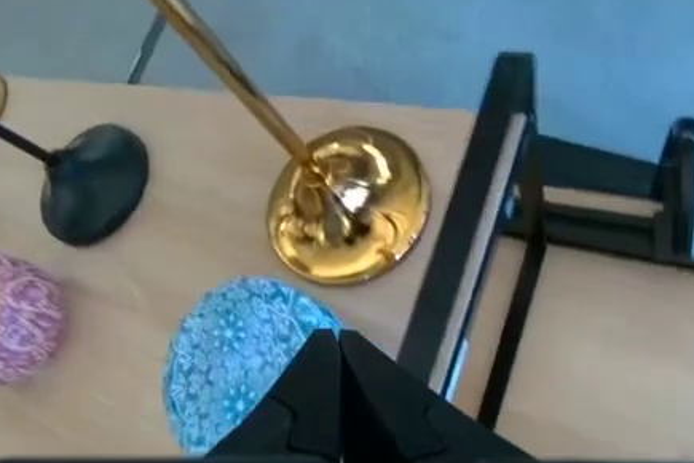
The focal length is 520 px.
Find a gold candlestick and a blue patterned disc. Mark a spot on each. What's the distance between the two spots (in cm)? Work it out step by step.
Gold candlestick: pixel (348, 198), depth ≈ 18.9 cm
Blue patterned disc: pixel (249, 324), depth ≈ 17.1 cm
Gap across the image ≈ 5.6 cm
Depth gap = 18.9 - 17.1 = 1.8 cm
Straight-line distance = √(gap across the image² + depth gap²) = √(5.6² + 1.8²) = 5.9 cm
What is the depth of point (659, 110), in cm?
107.5
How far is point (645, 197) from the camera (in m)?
0.292
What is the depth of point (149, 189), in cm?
26.1
